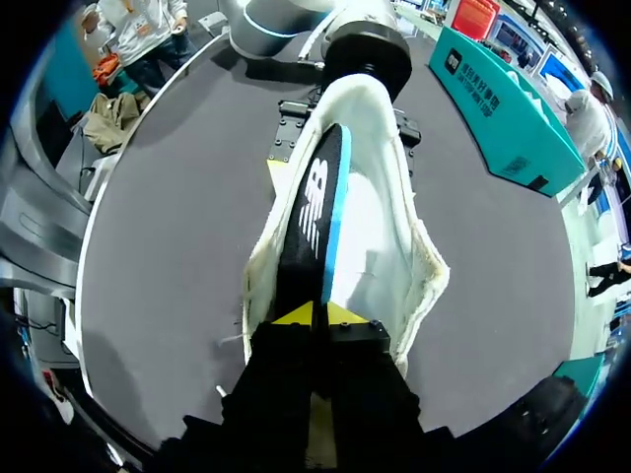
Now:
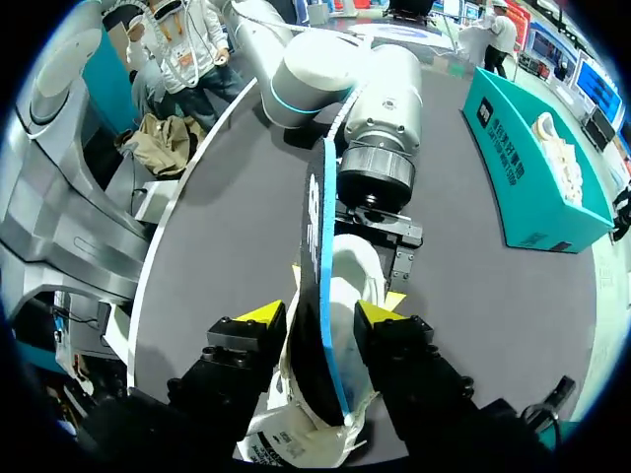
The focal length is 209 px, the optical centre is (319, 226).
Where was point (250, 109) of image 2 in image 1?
[209, 59]
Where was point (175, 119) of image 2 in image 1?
[127, 96]
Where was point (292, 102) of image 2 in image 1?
[264, 23]
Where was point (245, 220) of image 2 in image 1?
[202, 146]
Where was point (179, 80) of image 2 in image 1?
[136, 50]
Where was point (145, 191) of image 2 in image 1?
[93, 170]
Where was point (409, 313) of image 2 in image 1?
hidden
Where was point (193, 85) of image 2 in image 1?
[149, 53]
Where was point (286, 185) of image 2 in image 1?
[251, 109]
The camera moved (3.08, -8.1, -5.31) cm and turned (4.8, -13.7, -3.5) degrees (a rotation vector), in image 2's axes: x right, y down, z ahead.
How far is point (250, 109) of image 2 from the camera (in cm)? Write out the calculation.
Same point in image 1: (209, 59)
Lens distortion: too large to triangulate
Depth ≈ 48.1 cm
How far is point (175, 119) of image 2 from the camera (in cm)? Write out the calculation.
Same point in image 1: (127, 96)
Lens distortion: too large to triangulate
Depth ≈ 114.6 cm
